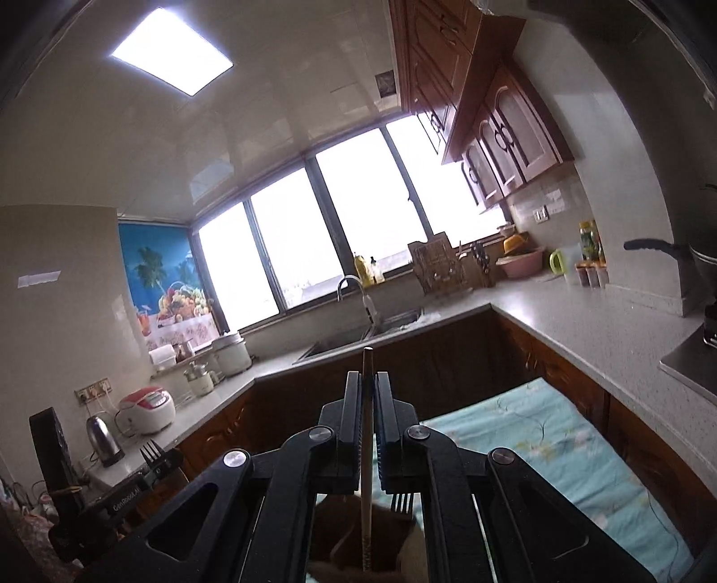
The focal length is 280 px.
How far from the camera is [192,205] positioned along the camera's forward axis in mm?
1984

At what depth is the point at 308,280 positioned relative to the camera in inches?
85.95

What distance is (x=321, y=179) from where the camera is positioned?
2.019 metres

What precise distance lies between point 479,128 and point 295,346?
1.917 m

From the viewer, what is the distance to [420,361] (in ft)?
4.464

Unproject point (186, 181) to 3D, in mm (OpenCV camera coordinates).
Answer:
(-1328, -941, 1593)

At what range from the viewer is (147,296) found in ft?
5.202

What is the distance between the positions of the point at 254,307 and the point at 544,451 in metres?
2.337

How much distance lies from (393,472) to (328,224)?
213.6 cm

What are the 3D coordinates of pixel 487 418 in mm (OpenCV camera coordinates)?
(264, 237, 517)

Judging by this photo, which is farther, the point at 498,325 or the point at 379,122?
the point at 379,122

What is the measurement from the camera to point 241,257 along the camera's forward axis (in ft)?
7.368

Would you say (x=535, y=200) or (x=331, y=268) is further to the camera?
(x=331, y=268)

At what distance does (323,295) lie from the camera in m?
2.129

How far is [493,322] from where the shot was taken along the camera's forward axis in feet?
4.126

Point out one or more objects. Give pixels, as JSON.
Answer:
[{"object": "single wooden chopstick", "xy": [367, 471]}]

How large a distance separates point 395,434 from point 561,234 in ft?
5.251

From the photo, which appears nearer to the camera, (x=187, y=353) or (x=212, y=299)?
(x=187, y=353)
